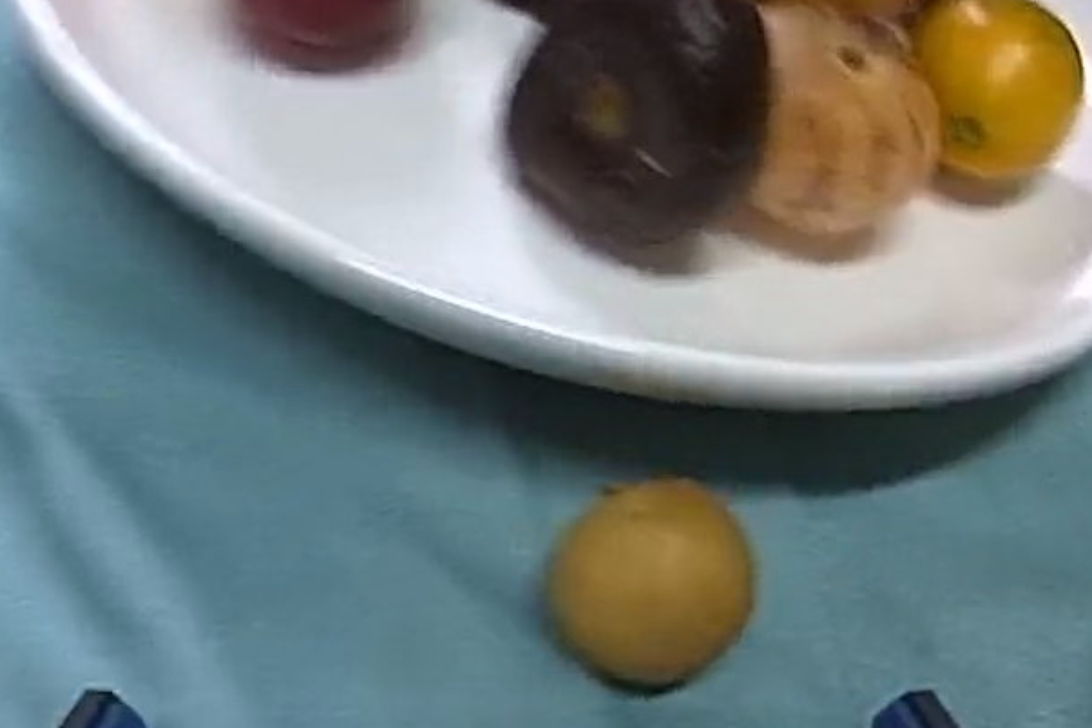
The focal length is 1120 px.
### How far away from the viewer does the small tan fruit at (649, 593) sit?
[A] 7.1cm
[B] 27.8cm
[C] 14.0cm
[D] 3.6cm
[C] 14.0cm

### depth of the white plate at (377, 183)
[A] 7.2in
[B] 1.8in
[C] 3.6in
[A] 7.2in

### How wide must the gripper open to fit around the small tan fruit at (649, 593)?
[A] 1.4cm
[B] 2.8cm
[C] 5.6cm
[B] 2.8cm

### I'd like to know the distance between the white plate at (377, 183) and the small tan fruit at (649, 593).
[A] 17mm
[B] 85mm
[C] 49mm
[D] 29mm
[B] 85mm

